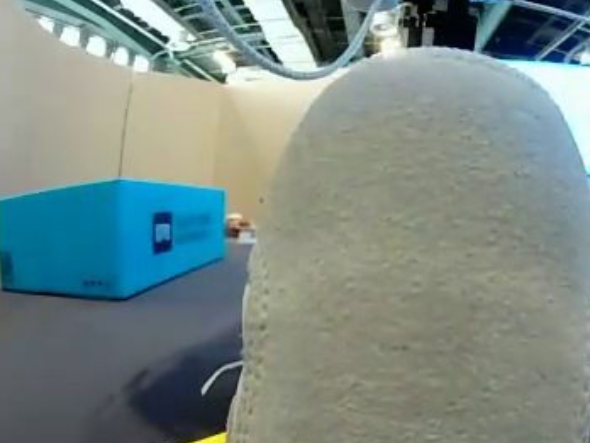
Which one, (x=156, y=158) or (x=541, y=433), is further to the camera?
(x=156, y=158)

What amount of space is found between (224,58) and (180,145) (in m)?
4.183

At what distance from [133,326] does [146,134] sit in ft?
7.817

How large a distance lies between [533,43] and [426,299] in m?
6.129

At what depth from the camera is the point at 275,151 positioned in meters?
2.638

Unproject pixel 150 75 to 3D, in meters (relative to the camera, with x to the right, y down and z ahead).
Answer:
(-1.099, -1.080, 2.321)

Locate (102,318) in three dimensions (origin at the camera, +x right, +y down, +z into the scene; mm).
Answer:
(-208, 86, 330)

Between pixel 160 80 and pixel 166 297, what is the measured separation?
7.992 feet

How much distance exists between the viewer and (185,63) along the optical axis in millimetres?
5989

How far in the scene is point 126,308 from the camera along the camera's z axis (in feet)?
1.202

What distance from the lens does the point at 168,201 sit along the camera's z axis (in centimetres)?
51.1

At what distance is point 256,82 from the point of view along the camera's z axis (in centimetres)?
268.7

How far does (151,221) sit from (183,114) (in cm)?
233.0

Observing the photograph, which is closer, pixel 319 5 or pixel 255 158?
pixel 255 158

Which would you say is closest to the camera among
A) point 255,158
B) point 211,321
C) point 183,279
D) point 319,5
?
point 211,321

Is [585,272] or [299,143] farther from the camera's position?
[299,143]

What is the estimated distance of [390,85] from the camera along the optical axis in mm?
63

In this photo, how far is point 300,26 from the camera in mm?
5052

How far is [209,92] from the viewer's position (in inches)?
105.05

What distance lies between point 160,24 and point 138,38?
1.743 ft

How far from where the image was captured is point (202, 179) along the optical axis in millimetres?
2715

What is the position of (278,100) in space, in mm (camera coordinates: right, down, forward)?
(-159, -913, 2634)

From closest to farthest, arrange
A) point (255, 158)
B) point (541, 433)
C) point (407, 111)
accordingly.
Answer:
1. point (541, 433)
2. point (407, 111)
3. point (255, 158)
